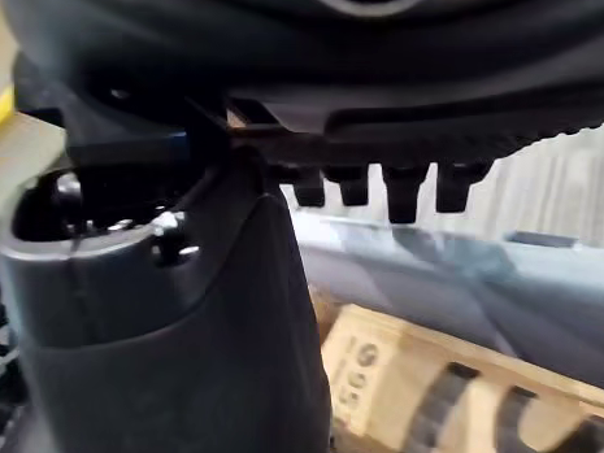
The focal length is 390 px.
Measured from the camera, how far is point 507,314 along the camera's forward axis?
11.8cm

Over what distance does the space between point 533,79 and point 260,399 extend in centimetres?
6.4

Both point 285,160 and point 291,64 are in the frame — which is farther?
point 285,160

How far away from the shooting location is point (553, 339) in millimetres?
112

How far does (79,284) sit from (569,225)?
2.457 ft

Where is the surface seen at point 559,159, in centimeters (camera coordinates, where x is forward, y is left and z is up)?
(68.3, -47.4, 12.4)

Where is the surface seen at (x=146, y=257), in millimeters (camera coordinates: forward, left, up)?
(51, 19, -4)

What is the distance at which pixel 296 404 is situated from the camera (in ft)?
0.24

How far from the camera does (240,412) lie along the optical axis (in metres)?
0.06

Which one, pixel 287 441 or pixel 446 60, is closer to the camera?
pixel 446 60

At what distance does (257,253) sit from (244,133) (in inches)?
0.98

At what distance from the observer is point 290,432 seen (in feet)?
0.24

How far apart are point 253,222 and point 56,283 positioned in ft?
0.09

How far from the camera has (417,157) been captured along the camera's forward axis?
0.250 ft

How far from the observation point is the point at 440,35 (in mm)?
48

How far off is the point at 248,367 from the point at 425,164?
0.05 m

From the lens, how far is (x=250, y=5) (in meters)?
0.05

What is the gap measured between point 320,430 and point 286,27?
0.250ft

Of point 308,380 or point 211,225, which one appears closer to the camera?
point 211,225

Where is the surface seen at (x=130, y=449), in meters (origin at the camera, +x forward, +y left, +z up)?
(0.059, 0.025, -0.032)

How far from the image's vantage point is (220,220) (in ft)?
0.19
